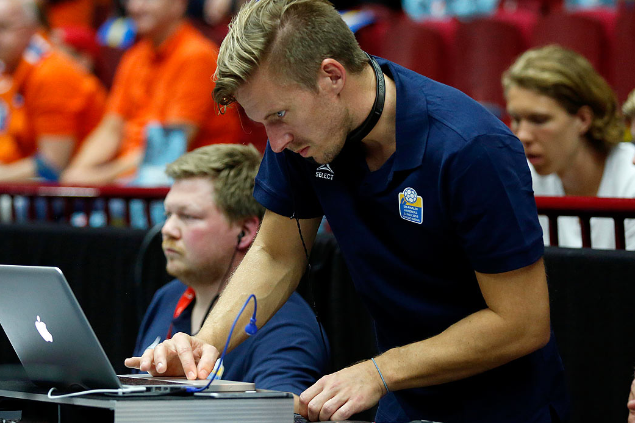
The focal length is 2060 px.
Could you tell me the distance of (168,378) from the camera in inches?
151

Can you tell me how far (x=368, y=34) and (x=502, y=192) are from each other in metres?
6.89

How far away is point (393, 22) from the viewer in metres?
10.2

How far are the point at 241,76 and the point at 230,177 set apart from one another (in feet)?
6.57

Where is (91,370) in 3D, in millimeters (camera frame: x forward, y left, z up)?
(3434, 376, -265)

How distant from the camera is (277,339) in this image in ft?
15.8

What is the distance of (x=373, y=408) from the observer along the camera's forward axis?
566 centimetres

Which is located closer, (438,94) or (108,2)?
(438,94)

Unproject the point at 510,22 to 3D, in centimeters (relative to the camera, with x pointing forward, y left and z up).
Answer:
(928, -87, 85)

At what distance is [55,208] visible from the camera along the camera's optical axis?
28.5 feet

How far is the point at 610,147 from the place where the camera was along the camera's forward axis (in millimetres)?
6460

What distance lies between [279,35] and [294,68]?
6cm

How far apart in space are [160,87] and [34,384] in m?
6.69

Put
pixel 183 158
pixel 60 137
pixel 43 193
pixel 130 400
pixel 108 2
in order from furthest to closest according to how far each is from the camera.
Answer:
pixel 108 2
pixel 60 137
pixel 43 193
pixel 183 158
pixel 130 400

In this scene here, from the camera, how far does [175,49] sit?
10346 mm

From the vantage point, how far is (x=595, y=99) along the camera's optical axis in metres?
6.31

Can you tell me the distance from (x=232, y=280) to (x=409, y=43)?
5440 millimetres

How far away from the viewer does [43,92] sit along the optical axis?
1085cm

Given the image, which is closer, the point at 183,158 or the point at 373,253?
the point at 373,253

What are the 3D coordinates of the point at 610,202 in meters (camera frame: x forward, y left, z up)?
(4.95, -0.70, 0.02)

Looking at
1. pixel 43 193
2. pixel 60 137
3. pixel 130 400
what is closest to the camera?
pixel 130 400

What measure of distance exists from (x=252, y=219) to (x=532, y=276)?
6.73 feet

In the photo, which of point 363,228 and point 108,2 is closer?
point 363,228
